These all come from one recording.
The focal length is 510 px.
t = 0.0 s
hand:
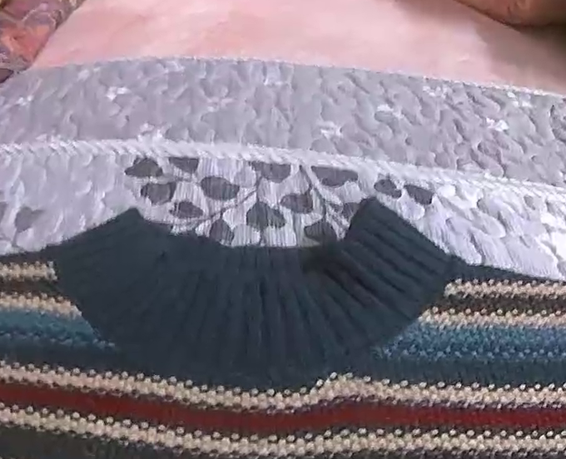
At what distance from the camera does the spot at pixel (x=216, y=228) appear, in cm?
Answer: 27.6 centimeters
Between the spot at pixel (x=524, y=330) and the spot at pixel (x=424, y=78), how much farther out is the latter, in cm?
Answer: 22.0 centimeters
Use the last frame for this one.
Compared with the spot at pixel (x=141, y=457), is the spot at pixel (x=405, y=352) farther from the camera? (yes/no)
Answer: yes
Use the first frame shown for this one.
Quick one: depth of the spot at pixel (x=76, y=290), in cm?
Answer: 22.4 centimeters
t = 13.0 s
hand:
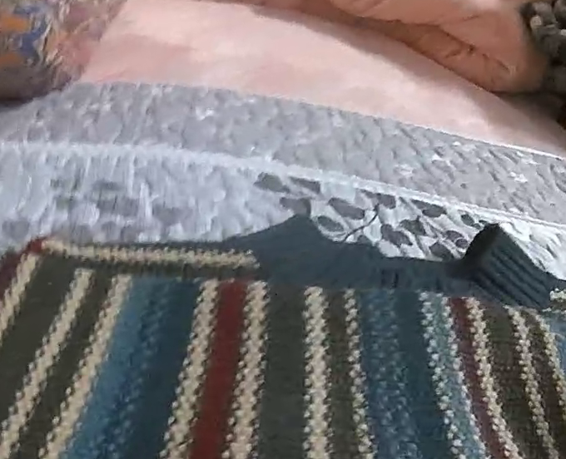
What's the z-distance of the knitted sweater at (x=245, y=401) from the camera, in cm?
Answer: 17.6 centimeters
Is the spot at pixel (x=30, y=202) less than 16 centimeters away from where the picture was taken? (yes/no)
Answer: no
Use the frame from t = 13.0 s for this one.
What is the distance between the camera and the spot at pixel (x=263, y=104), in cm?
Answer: 46.5 centimeters
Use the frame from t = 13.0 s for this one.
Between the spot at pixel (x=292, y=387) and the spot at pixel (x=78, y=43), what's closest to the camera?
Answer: the spot at pixel (x=292, y=387)
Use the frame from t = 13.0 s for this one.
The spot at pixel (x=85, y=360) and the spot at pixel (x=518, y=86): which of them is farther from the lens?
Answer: the spot at pixel (x=518, y=86)
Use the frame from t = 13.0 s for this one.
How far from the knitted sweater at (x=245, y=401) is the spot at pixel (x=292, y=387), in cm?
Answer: 1.9 centimeters
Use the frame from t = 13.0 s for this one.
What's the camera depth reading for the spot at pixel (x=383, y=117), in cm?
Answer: 51.2 centimeters
